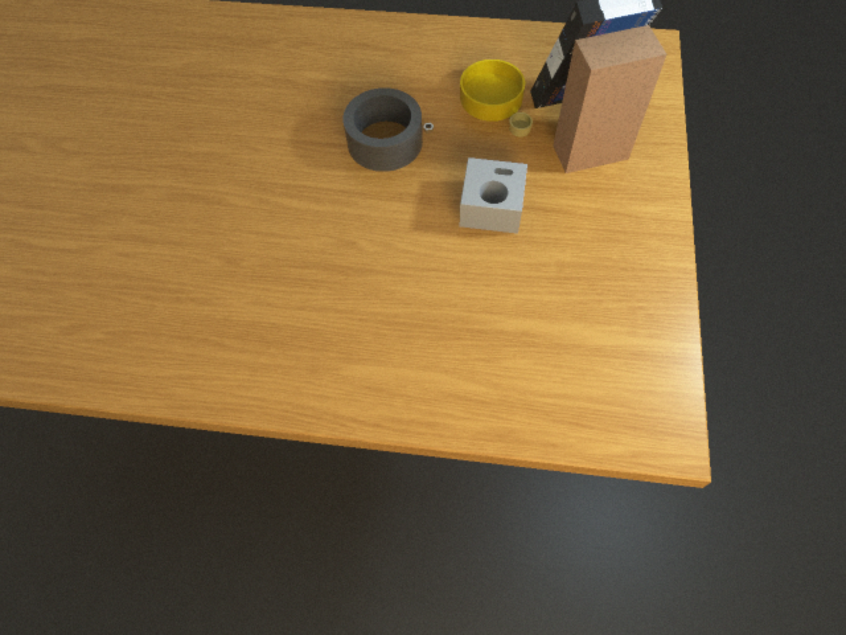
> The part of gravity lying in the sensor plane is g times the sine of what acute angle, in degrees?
28 degrees.
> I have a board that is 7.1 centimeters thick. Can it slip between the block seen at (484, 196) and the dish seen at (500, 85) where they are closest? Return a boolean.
True
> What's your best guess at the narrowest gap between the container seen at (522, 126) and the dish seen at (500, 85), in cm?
0.9 centimeters.
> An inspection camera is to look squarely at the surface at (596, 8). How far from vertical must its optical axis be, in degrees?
22 degrees.
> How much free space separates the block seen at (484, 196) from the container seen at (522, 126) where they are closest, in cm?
8.5 centimeters.
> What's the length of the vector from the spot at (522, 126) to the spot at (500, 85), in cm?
8.0 centimeters.
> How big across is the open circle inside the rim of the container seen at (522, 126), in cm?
2.7 centimeters.
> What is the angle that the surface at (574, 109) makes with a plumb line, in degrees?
1 degree.
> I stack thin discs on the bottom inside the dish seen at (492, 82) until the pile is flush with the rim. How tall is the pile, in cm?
2.2 centimeters.
